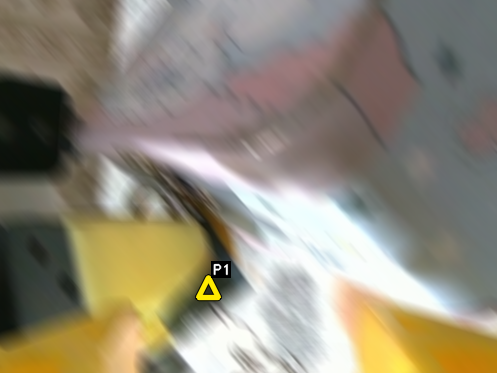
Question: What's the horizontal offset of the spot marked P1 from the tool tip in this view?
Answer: left by 0.012 m

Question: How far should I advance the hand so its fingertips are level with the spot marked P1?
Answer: 0.033 m

